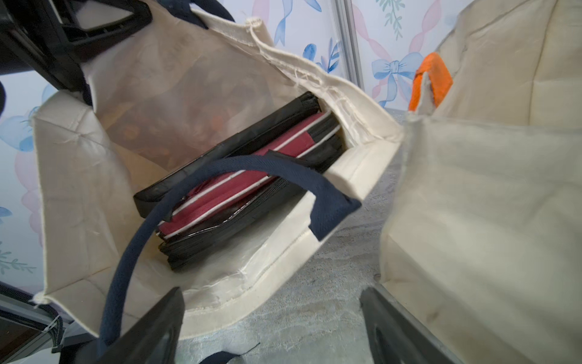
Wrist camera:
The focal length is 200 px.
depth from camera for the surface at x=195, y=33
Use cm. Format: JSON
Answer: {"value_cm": 20.4}
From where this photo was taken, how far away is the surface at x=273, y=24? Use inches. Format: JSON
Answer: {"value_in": 18.0}
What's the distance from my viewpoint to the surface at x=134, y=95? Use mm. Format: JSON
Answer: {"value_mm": 220}
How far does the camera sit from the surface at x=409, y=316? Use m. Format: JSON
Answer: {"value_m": 0.265}
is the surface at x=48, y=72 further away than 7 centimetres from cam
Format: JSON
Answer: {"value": true}
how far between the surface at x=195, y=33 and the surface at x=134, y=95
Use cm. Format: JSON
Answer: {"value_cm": 9.4}
